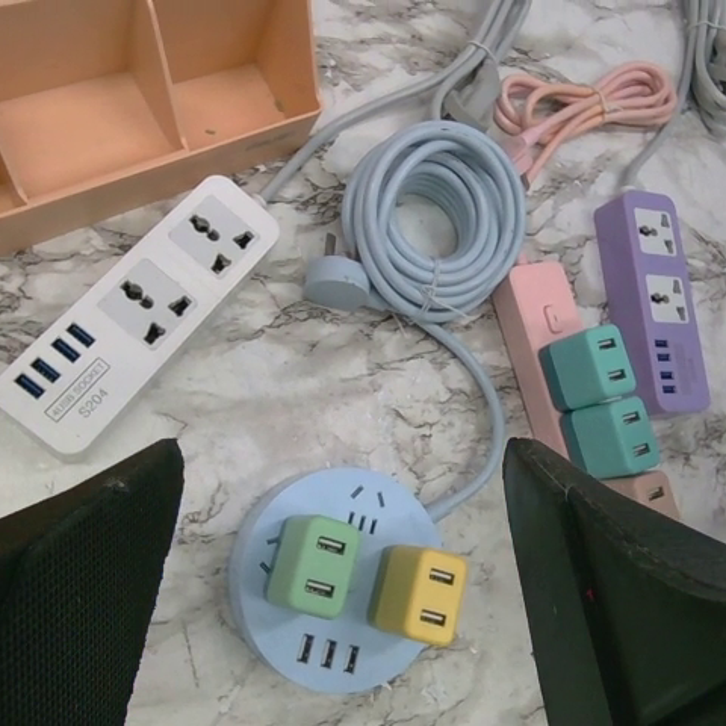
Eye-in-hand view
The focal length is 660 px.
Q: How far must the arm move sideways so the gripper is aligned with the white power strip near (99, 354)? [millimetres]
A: left: 118 millimetres
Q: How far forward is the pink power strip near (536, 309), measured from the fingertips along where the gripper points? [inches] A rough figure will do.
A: 8 inches
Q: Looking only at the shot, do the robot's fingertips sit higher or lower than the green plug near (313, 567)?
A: higher
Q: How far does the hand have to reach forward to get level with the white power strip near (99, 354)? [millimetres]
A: 117 millimetres
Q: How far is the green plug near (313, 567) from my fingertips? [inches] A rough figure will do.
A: 5 inches
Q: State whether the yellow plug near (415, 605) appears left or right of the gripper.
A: right
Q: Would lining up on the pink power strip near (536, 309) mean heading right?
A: yes
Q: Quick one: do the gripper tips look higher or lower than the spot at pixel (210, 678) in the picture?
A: higher
